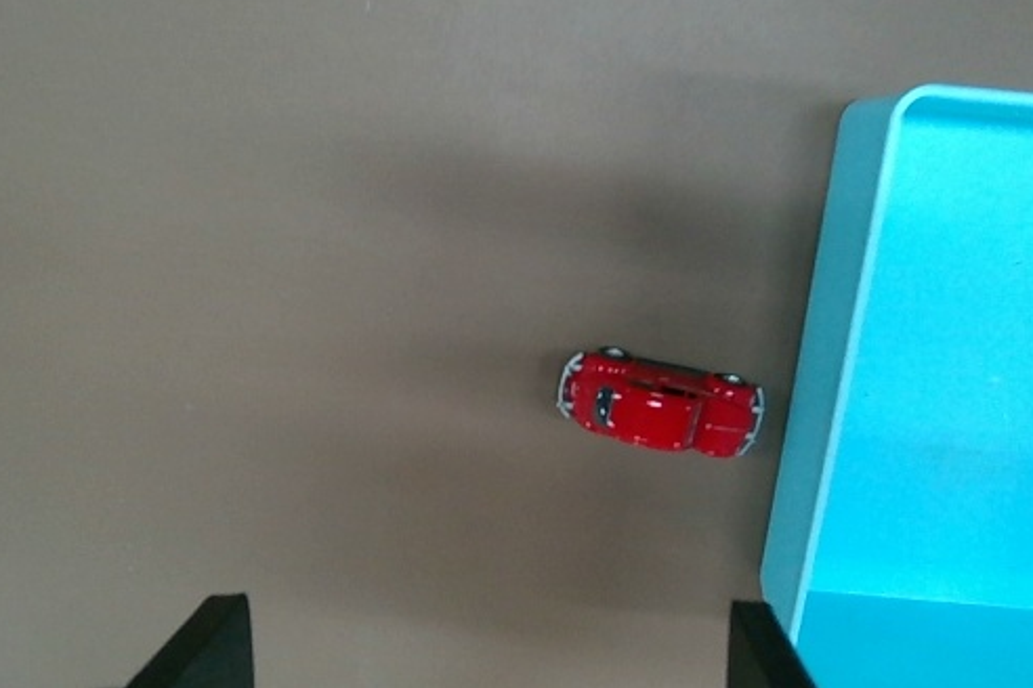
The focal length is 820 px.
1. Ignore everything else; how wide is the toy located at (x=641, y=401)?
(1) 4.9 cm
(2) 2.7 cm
(1)
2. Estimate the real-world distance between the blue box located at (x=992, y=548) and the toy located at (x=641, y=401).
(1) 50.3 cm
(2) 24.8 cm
(2)
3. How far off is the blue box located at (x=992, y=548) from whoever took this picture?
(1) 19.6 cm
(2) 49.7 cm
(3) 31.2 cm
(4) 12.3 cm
(2)
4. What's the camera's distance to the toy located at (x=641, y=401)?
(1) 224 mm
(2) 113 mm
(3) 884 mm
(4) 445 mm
(4)
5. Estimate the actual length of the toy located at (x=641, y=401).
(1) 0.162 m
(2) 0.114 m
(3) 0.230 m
(2)
